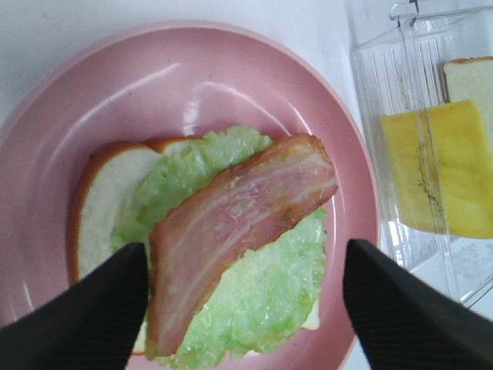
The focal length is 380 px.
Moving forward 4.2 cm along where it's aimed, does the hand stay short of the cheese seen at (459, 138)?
Yes
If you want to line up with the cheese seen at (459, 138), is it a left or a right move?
Right, judging by the image.
